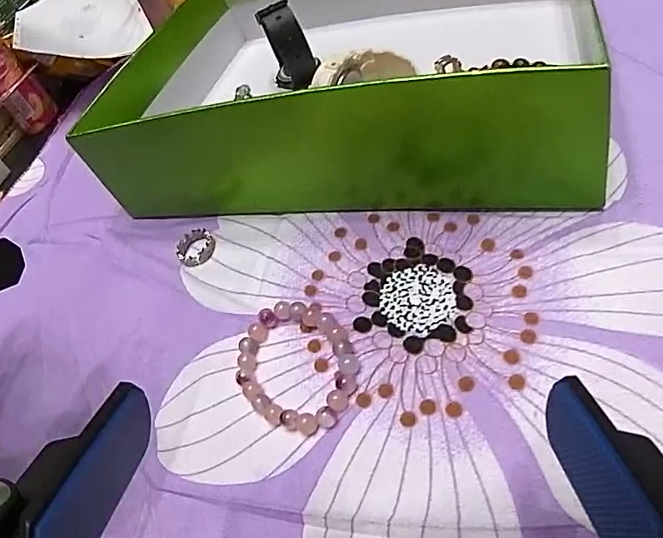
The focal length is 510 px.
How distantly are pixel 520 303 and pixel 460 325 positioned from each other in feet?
0.084

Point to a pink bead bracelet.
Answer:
(296, 368)

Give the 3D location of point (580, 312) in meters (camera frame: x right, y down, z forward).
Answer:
(0.095, 0.018, 0.178)

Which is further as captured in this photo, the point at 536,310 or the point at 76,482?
the point at 536,310

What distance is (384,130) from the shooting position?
0.650 feet

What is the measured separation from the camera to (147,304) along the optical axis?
26.1cm

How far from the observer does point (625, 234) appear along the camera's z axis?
0.190 metres

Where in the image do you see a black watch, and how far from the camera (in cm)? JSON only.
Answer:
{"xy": [289, 43], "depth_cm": 28.9}

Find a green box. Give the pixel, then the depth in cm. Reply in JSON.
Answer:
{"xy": [359, 151], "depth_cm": 21.3}

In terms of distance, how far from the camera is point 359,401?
0.628ft

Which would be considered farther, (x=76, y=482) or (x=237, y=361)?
(x=237, y=361)

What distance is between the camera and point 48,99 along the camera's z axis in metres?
0.491

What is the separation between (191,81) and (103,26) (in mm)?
210

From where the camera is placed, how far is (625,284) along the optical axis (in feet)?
0.581

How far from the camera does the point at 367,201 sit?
0.780 feet

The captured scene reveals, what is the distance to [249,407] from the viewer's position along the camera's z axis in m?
0.205

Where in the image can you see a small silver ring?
(196, 248)

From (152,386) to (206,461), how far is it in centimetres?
5.2

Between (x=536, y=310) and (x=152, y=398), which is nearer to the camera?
(x=536, y=310)

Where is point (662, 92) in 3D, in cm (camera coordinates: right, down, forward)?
(18.1, -9.5, 22.6)

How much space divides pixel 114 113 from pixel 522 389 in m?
0.275
